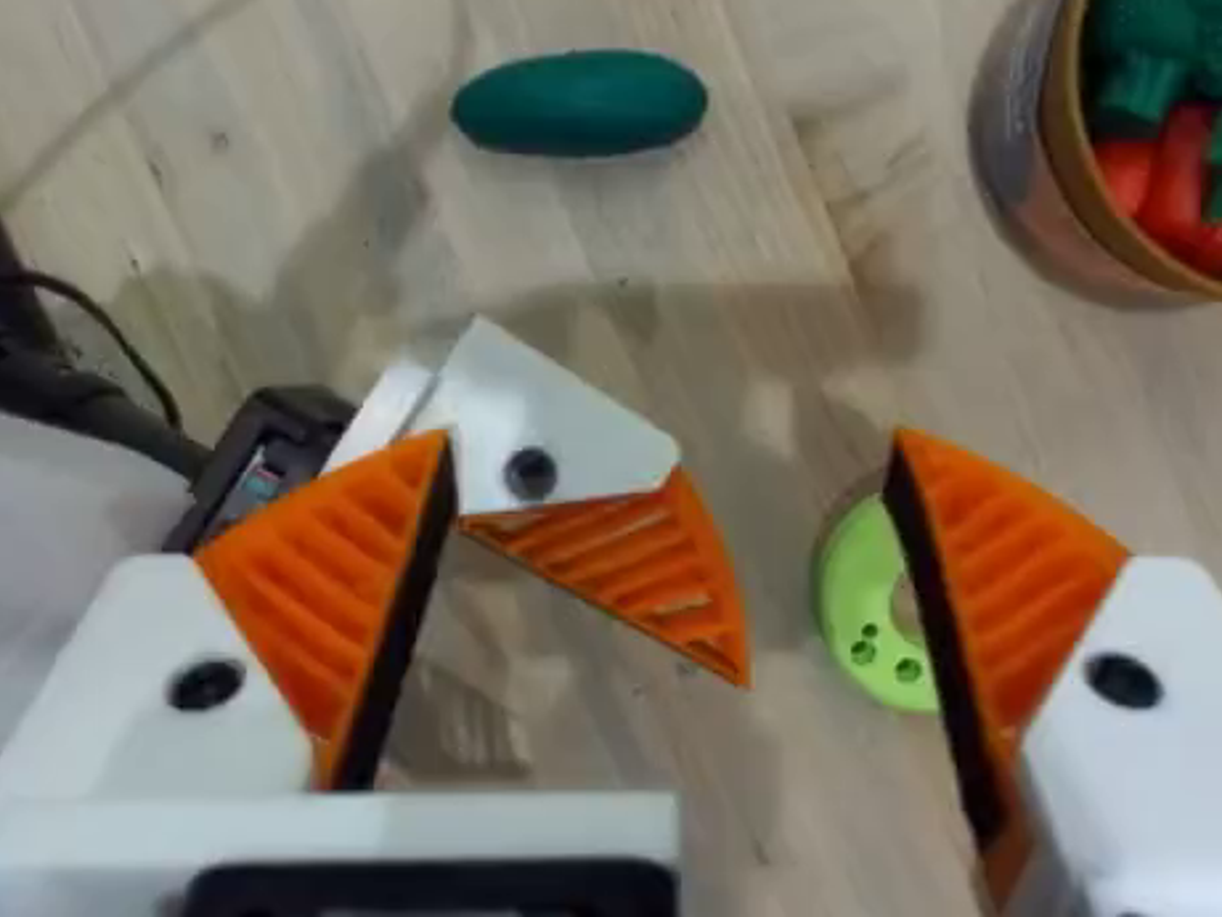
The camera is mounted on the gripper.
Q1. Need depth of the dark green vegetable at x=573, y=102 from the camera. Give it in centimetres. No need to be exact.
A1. Roughly 33 cm.

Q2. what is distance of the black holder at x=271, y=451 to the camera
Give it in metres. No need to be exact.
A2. Roughly 0.19 m.

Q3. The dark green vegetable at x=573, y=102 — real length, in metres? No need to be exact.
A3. Roughly 0.09 m.

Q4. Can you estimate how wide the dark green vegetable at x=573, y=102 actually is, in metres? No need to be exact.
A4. Roughly 0.04 m.

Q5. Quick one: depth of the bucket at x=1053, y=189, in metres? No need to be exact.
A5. Roughly 0.30 m.

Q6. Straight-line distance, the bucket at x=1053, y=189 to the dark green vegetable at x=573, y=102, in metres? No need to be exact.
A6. Roughly 0.16 m.

